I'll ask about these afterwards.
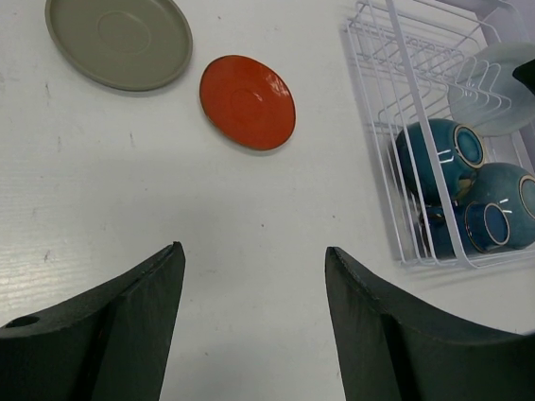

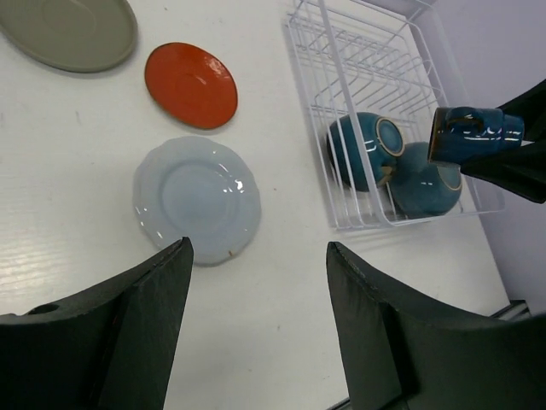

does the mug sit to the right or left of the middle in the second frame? right
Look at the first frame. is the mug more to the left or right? right
